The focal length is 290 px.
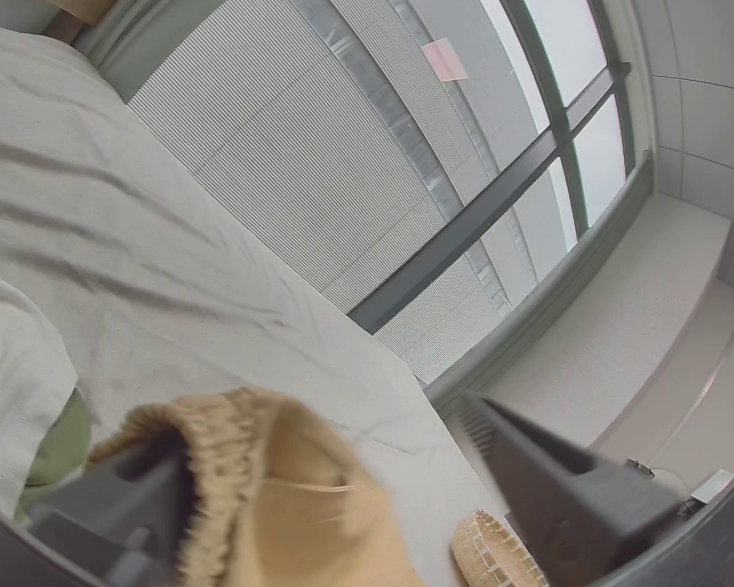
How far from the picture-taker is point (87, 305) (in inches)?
8.32

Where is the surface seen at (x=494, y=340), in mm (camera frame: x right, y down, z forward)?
(804, 306, 1757)

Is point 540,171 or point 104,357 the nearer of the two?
point 104,357

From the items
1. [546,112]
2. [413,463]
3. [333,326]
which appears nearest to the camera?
[413,463]

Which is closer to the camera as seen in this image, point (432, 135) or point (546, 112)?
point (432, 135)

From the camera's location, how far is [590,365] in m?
1.656

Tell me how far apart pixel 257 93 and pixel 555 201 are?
1764 millimetres

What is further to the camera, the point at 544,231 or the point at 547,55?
the point at 544,231

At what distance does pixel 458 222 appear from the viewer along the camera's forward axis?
1.416 m

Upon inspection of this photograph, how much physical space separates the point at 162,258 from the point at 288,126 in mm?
774

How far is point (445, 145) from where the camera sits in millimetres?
1197

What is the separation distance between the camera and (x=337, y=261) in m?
1.279

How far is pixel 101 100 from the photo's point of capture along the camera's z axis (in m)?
0.423

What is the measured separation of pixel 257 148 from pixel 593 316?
2332 mm

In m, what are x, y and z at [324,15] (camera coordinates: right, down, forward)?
(-0.139, -1.002, 0.748)

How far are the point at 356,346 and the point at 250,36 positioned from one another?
1.157m

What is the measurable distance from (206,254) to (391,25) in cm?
110.4

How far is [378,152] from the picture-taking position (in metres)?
1.095

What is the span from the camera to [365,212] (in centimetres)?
121.4

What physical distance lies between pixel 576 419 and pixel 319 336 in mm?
1772

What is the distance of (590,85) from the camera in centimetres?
132.7

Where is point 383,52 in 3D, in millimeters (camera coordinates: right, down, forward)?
(79, -926, 884)

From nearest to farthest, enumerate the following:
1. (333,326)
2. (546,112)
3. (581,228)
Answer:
(333,326)
(546,112)
(581,228)
